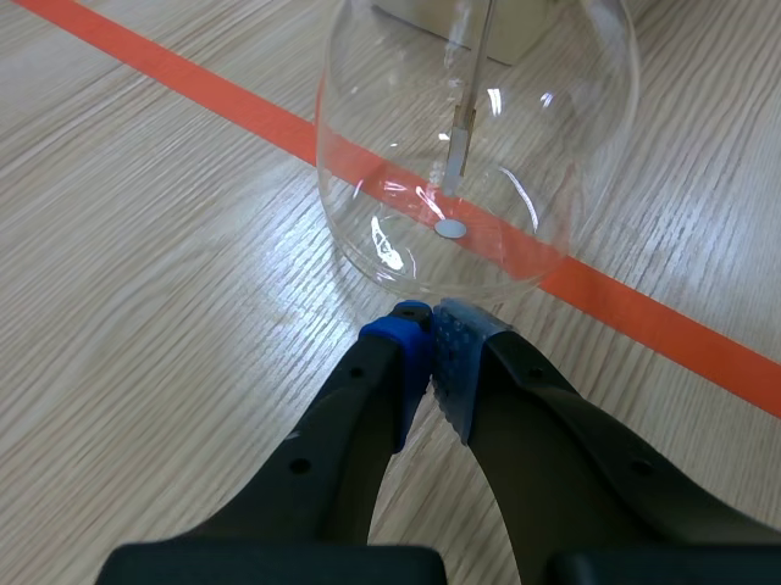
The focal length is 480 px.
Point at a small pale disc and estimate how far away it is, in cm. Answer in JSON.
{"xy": [453, 228], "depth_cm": 18.8}
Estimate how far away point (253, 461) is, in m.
0.145
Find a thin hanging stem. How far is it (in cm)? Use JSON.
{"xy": [463, 121], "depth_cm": 21.8}
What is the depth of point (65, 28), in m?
0.245
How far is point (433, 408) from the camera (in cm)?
15.4
